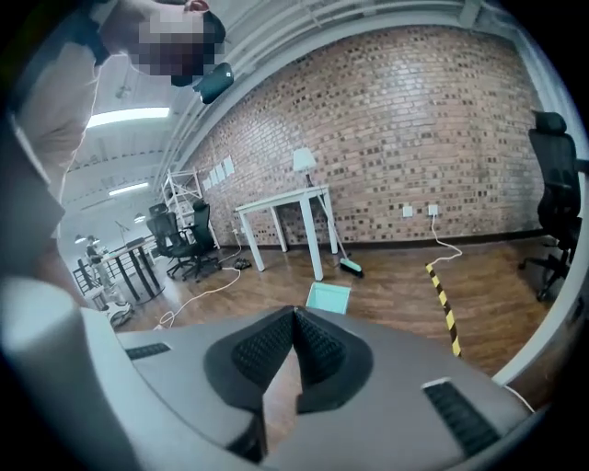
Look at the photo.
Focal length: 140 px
Query: Checking: how far is the spot at pixel (354, 279) from my camera right now?
Result: 0.99m.
Query: Checking: how far is the spot at pixel (191, 268) from my camera right now?
Result: 1.83m.
Query: Checking: how far is the spot at pixel (196, 231) from my camera right now?
Result: 1.72m.
Query: Checking: how far is the spot at pixel (248, 215) from my camera right now?
Result: 2.04m.
Query: Checking: how far is the spot at pixel (217, 256) from my camera right now?
Result: 2.35m.
